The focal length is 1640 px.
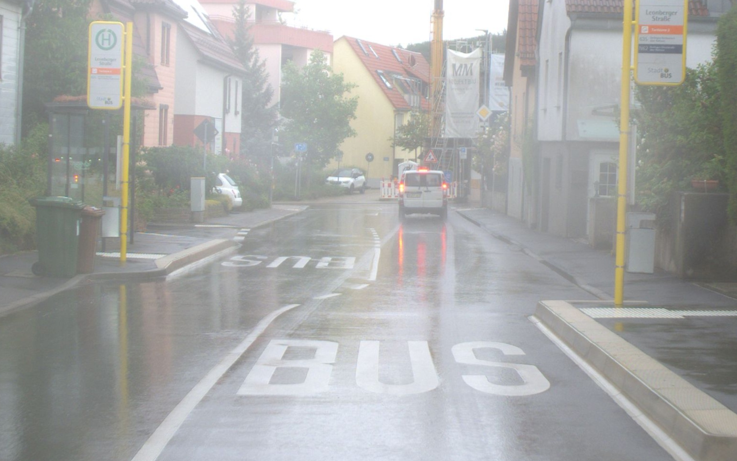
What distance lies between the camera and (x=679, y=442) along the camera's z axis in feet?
27.1

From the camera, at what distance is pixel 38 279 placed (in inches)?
870

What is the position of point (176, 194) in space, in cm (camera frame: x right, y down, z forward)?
(-559, -104, 4758)

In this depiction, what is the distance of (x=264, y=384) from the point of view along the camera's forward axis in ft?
39.7

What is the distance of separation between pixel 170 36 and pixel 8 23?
71.1ft

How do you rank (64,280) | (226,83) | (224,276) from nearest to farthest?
1. (64,280)
2. (224,276)
3. (226,83)

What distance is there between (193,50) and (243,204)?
9373 millimetres

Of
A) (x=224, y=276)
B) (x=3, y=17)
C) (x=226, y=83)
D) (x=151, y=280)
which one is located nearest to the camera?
(x=151, y=280)

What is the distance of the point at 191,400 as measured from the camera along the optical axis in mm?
10949

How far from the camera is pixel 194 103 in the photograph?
6454 centimetres

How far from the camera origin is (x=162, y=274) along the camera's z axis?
78.9 ft

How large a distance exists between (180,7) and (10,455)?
46660 mm

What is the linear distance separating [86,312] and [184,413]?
480 inches

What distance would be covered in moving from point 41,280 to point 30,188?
498 cm

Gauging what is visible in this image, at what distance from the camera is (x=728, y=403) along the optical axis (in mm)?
8184

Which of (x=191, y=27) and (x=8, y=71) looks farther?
(x=191, y=27)

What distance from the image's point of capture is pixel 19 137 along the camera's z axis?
33377 millimetres

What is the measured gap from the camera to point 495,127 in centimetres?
7512

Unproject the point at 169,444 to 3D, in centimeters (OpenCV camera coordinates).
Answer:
(-115, 122, 943)

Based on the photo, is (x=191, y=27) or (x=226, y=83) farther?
(x=226, y=83)

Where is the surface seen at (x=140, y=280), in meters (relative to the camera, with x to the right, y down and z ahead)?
(-3.27, 0.71, 23.52)

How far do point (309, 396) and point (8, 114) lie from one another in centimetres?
2200

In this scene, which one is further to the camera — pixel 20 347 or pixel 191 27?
pixel 191 27
